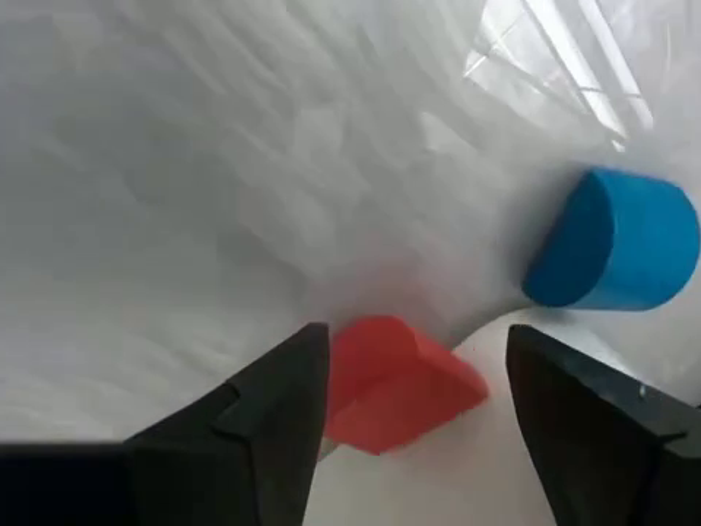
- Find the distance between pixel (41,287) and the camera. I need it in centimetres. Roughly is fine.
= 11
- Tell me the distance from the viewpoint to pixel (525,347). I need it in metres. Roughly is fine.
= 0.10
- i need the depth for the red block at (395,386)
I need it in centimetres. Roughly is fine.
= 12
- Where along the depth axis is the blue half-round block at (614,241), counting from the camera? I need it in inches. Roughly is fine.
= 4
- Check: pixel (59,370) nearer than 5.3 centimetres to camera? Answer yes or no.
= no
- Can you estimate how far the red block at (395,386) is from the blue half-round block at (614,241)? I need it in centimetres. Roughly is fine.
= 6
